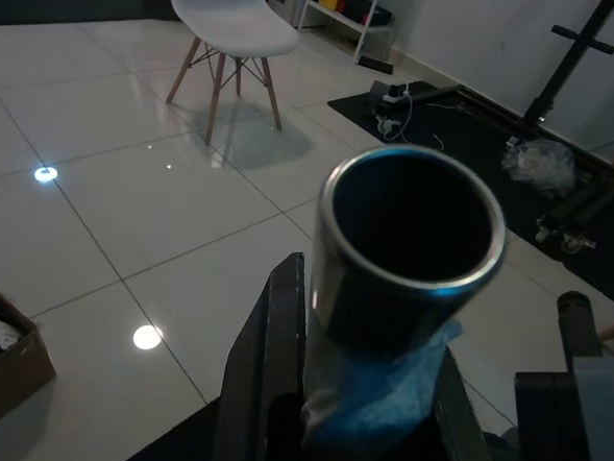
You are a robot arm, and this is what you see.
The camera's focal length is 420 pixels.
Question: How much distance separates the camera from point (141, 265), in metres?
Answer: 1.105m

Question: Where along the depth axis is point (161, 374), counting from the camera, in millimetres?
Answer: 916mm

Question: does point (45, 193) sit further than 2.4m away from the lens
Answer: no

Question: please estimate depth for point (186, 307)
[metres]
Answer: 1.044m

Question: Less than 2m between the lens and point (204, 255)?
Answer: yes

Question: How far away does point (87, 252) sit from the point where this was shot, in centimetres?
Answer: 109.5cm

